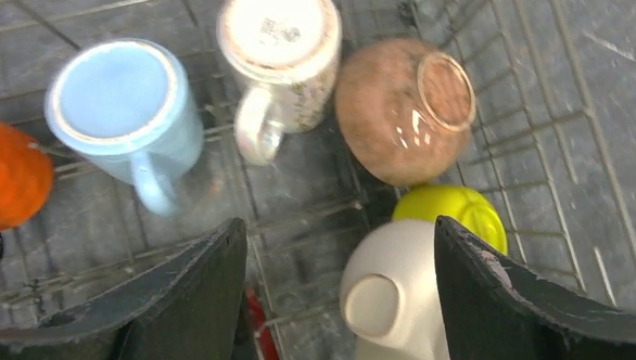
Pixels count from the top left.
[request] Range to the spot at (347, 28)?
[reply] Around 48.4 cm.
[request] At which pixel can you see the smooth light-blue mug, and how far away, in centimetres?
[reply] (125, 112), 35.2 cm
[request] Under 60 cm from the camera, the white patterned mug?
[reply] Yes.
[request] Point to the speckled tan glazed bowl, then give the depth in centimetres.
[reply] (404, 106), 34.7 cm
